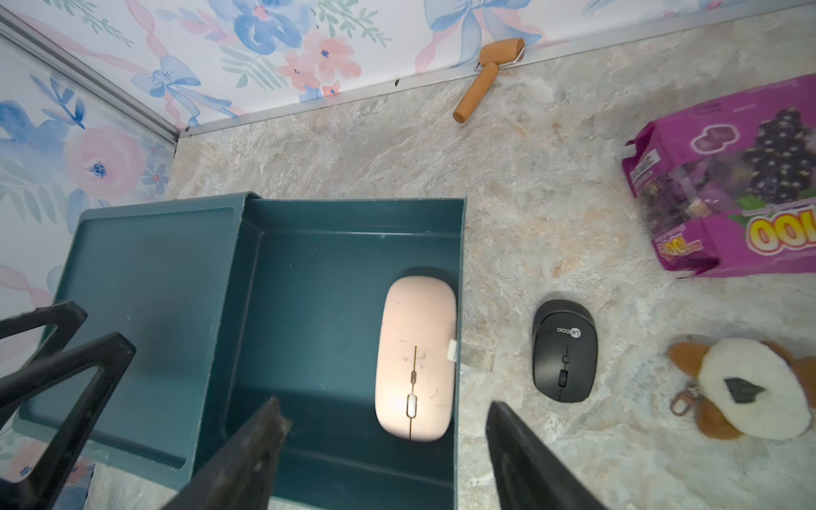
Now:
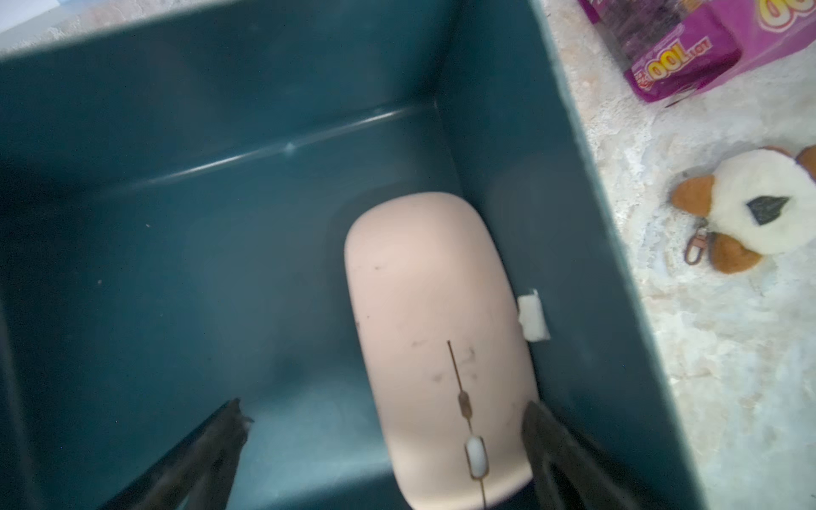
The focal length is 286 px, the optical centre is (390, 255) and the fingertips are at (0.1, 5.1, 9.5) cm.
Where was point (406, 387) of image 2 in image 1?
[391, 358]
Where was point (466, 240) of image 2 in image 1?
[443, 307]
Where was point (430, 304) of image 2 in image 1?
[414, 327]
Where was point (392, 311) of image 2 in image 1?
[397, 323]
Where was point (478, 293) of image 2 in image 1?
[438, 332]
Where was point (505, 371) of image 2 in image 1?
[437, 370]
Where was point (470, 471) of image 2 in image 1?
[406, 411]
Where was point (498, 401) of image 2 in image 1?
[429, 383]
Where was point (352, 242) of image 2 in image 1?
[393, 288]
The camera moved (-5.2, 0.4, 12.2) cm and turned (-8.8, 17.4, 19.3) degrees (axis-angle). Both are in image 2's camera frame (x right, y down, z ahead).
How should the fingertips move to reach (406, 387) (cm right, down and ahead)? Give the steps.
In image 1: (391, 358)
Lens distortion: small
Corrected for the turn = (391, 358) rotated by (8.8, -17.4, -19.3) degrees = (332, 322)
Shift in x = 332 − 406 = -74 px
Pixels from centre = 332 − 390 = -58 px
Depth = (focal length × move right − pixels from centre × move ahead) ÷ shift = (286 × (-5.2) − (-58) × 12.2) ÷ (-74) = (-1487.2 − (-707.6)) ÷ (-74) = -779.6 ÷ (-74) = 10.5 cm
Right of the camera ≈ 0.6 cm
Down from the camera ≈ 4.6 cm
Offset = (right, down, depth) − fingertips = (0.6, 4.6, 10.5) − (0.1, 5.1, 9.5) = (0.5, -0.5, 1.0) cm
Between the fingers? maybe
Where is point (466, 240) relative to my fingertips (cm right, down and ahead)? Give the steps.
In image 1: (443, 307)
Lens distortion: small
Corrected for the turn = (443, 307) rotated by (8.8, -17.4, -19.3) degrees = (363, 257)
Shift in x = 363 − 466 = -103 px
Pixels from centre = 363 − 390 = -27 px
Depth = (focal length × move right − pixels from centre × move ahead) ÷ shift = (286 × (-5.2) − (-27) × 12.2) ÷ (-103) = (-1487.2 − (-329.4)) ÷ (-103) = -1157.8 ÷ (-103) = 11.2 cm
Right of the camera = (x − centre x) × depth ÷ focal length = (466 − 390) × 11.2 ÷ 286 = 3.0 cm
Down from the camera = (y − centre y) × depth ÷ focal length = (240 − 255) × 11.2 ÷ 286 = -0.6 cm
Offset = (right, down, depth) − fingertips = (3.0, -0.6, 11.2) − (0.1, 5.1, 9.5) = (2.9, -5.7, 1.7) cm
Between the fingers? no
